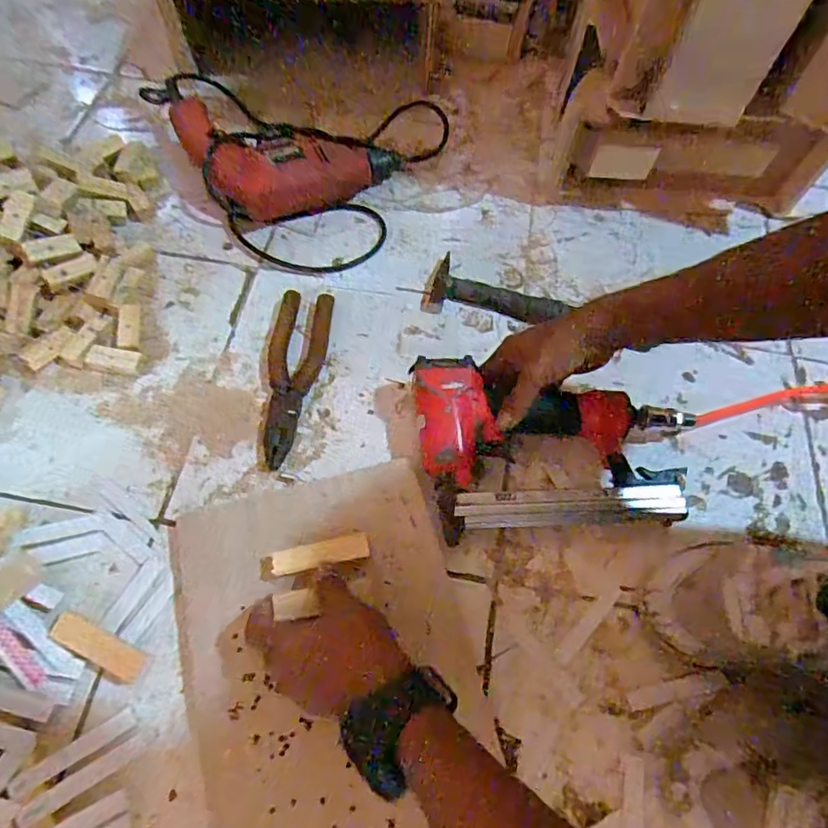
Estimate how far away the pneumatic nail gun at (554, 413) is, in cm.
49.4
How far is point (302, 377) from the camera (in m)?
0.541
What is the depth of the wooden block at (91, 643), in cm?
43.1
